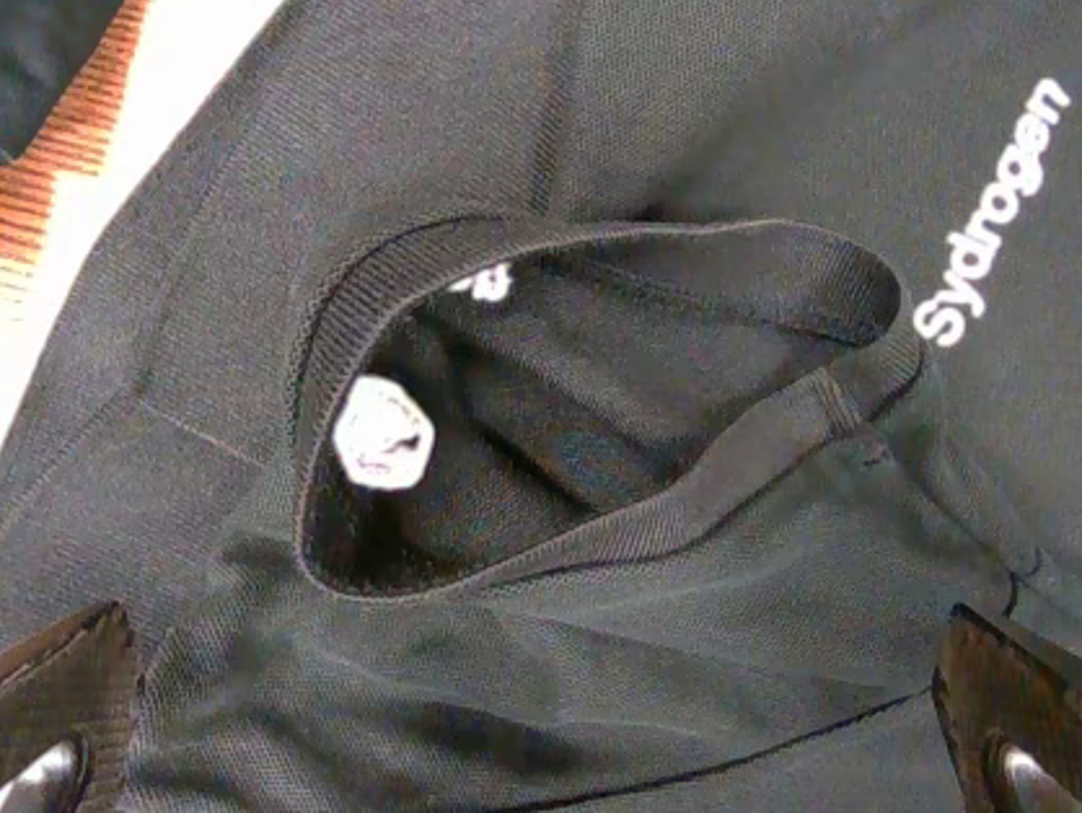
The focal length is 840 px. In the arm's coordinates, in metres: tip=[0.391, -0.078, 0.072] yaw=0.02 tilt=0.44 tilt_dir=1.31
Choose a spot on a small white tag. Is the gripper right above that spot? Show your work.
Small white tag: pixel (384, 428)
Spot straight below the gripper: (496, 522)
Error right in the picture ≈ -0.019 m
Error up in the picture ≈ 0.020 m
Picture right, in the arm's axes = (cos(yaw), sin(yaw)) = (cos(0.02), sin(0.02)) = (1.000, 0.020)
Picture up, in the arm's axes = (-sin(yaw), cos(yaw)) = (-0.020, 1.000)
Move = error right × picture right + error up × picture up = -0.019 × (1.000, 0.020) + 0.020 × (-0.020, 1.000) = (-0.019, 0.020) m
New position = tip + move = (0.391, -0.078) + (-0.019, 0.020) = (0.372, -0.058) m
Length of the move = √((-0.019)² + 0.020²) = 0.028 m
Lined up (within 0.02 m)? 0.028 ≥ 0.02, so no
